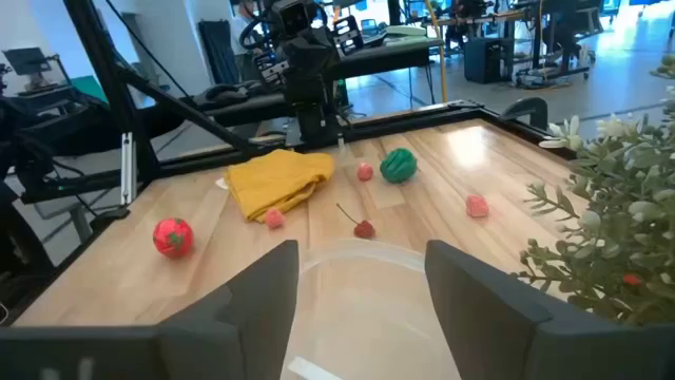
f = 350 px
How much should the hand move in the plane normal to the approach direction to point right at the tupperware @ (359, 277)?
The alignment correction needed for the tupperware @ (359, 277) in the gripper's own frame is 1.3 cm right and 14.8 cm down.
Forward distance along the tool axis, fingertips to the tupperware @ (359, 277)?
In the gripper's forward direction, the gap from the tips to the tupperware @ (359, 277) measures 20.3 cm.
